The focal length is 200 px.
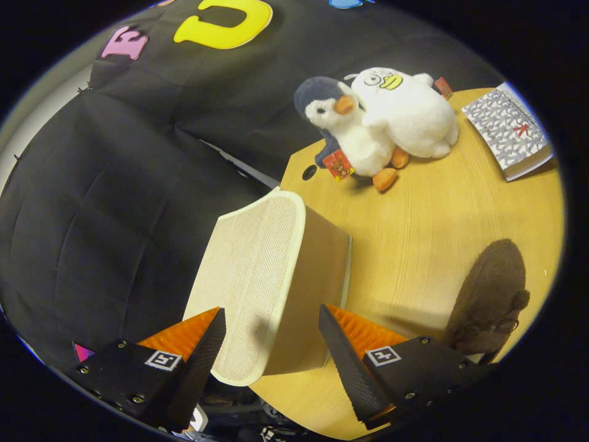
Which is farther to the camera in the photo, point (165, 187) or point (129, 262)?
point (165, 187)

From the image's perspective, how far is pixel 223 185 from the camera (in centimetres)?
88.6

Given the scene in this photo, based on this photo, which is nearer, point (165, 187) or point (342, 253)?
point (342, 253)

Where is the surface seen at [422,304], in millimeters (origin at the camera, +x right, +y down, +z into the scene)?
(160, 112, 189)

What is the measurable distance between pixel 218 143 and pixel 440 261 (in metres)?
0.98

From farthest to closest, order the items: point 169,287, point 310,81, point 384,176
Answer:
point 169,287 > point 384,176 > point 310,81

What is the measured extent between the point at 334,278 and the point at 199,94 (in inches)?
33.01

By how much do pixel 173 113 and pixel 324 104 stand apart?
0.84 metres

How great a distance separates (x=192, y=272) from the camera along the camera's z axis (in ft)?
2.52

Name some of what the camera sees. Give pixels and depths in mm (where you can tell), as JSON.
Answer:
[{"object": "light wooden worktop", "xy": [425, 233], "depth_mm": 235}, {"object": "dark brown fuzzy slipper-like shoe", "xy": [489, 294]}]

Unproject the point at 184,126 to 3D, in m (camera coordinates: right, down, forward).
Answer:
(-0.511, -0.537, 0.762)

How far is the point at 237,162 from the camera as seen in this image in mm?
975

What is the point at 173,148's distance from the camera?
751mm

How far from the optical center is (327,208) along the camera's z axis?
429 millimetres

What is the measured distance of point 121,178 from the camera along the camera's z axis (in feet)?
1.99

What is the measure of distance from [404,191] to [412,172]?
0.05 meters

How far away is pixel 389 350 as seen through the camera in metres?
0.07

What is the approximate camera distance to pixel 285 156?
2.717 feet
